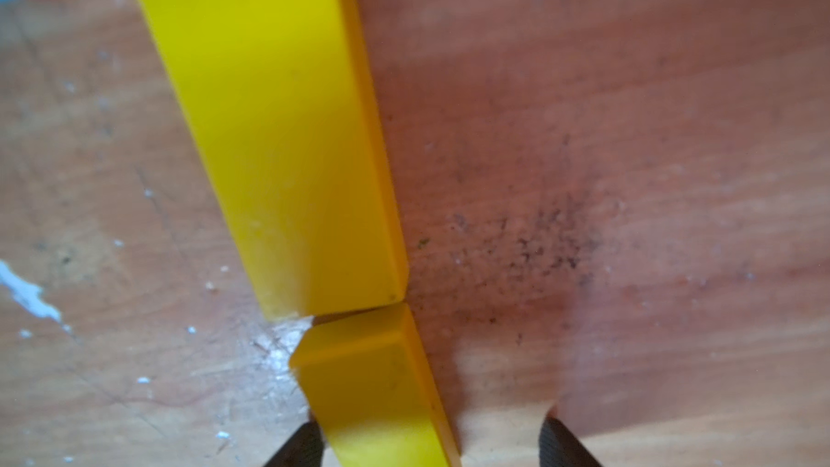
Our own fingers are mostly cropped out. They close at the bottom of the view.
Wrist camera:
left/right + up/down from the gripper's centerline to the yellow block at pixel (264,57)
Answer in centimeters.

left 2.8; up 9.3

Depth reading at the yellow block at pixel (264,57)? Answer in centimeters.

5.1

